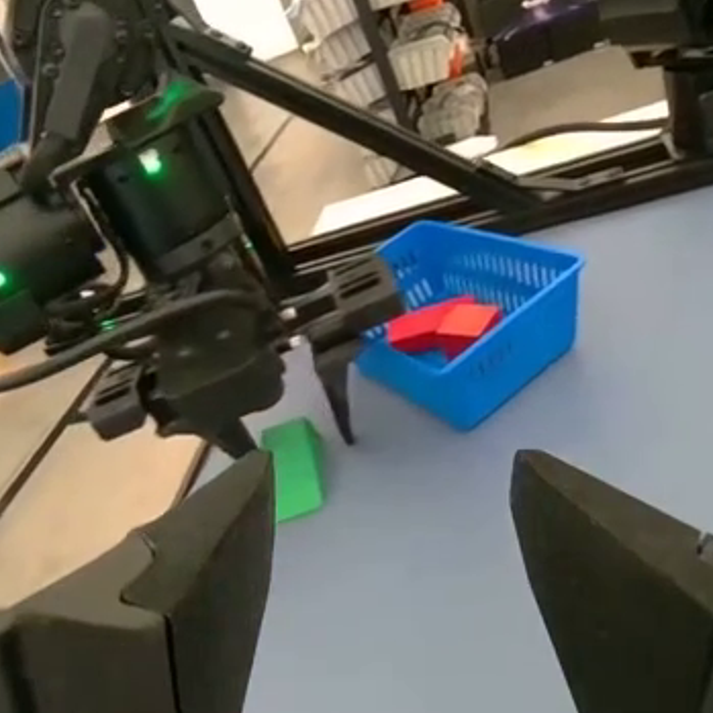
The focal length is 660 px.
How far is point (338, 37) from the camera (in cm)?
244.1
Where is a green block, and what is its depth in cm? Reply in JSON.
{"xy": [293, 440], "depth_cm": 40.0}
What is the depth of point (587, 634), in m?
0.08
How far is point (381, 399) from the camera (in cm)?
42.2
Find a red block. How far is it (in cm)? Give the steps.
Location: (460, 315)
Edges: (437, 345), (488, 305)
Apparent size = sqrt((488 - 437)**2 + (345 - 305)**2) = 65 px
Physical size ~ 4.0 cm
Distance from the camera = focal length * physical size / apparent size = 660 * 4.0 / 65 = 40.6 cm
